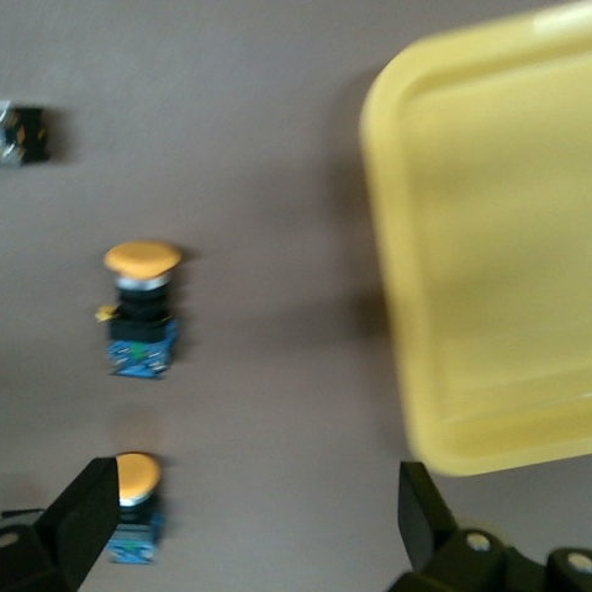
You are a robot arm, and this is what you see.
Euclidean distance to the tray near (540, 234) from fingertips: 22.2 cm.
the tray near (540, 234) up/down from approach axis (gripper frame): Up 8.3 cm.
